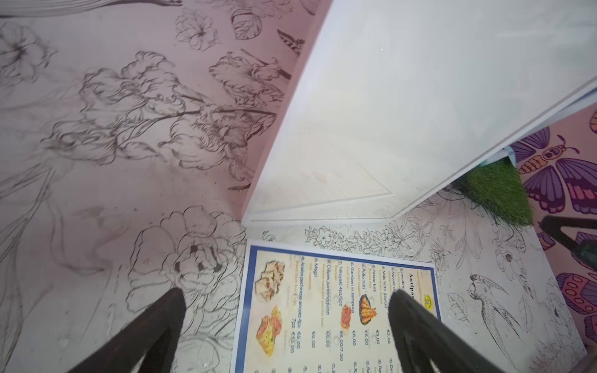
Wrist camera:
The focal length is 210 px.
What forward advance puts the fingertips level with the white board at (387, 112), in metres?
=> Roughly 0.082 metres.
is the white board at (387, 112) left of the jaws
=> No.
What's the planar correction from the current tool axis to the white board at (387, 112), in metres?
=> Right by 0.066 metres and up by 0.064 metres.
